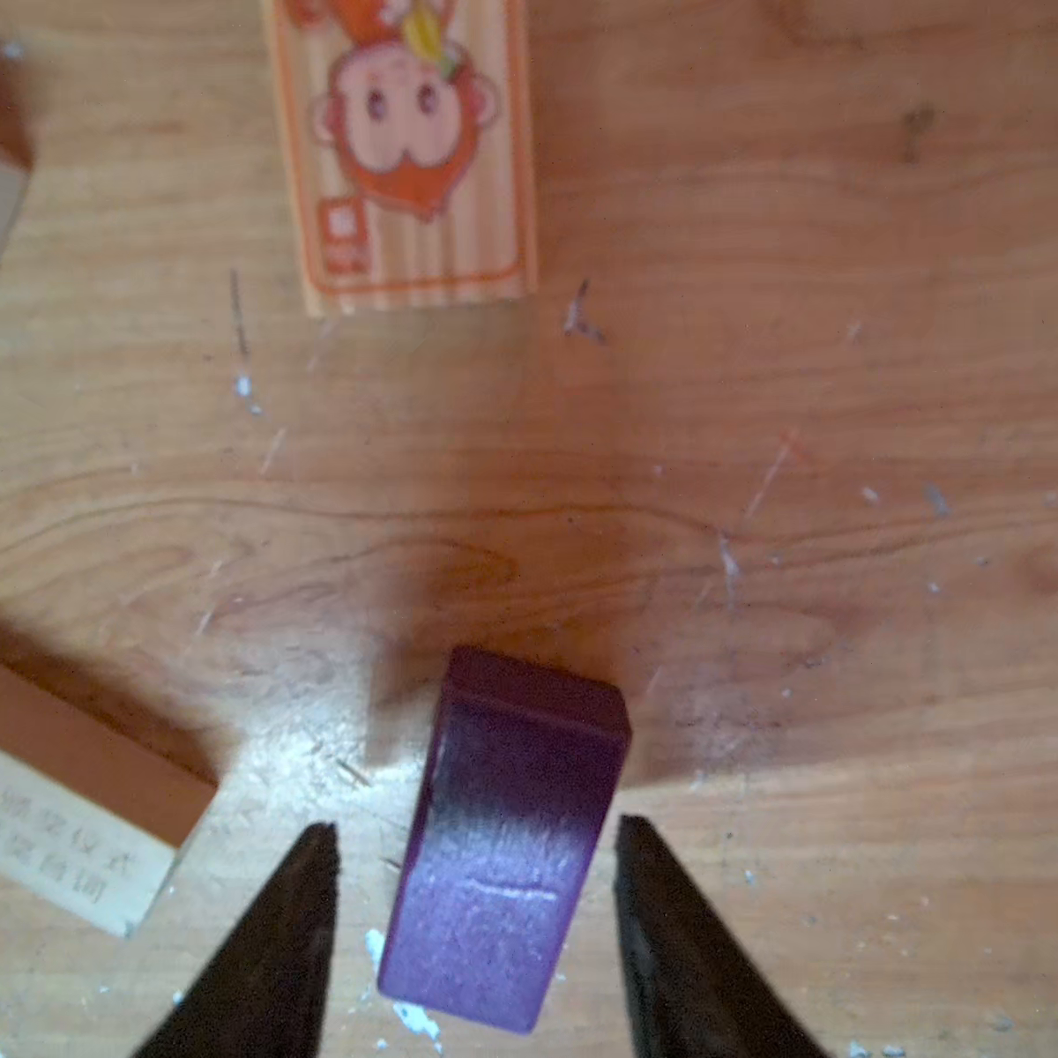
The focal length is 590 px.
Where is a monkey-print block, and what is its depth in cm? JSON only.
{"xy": [400, 78], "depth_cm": 6.8}
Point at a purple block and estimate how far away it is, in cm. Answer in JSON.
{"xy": [529, 729], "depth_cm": 8.7}
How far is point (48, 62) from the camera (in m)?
0.083
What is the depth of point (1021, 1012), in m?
0.113
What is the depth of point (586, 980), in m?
0.120
